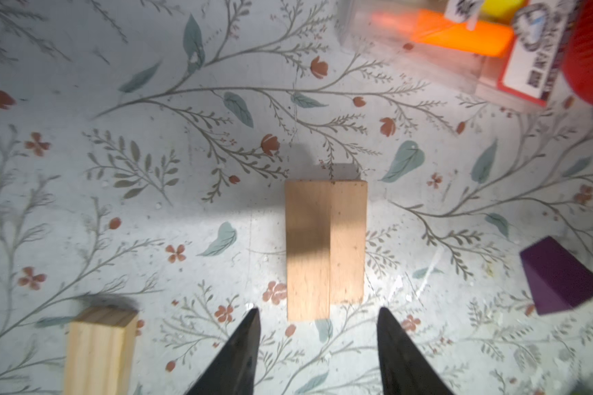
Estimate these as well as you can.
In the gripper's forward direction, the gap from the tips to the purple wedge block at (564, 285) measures 0.053m.
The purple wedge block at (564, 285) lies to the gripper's right.
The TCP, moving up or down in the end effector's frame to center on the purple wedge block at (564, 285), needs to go 0.039m down.
